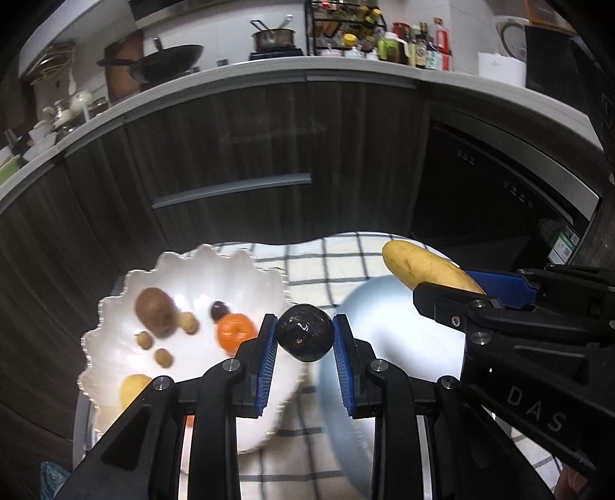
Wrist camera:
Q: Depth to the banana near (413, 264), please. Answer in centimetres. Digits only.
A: 12.9
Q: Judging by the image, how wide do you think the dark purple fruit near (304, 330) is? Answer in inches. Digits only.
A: 1.1
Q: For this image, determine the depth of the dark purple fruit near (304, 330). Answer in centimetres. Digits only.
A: 10.8
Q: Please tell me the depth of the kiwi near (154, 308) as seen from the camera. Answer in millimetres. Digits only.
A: 253
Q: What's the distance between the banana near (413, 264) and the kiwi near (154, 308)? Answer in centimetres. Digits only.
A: 29.0
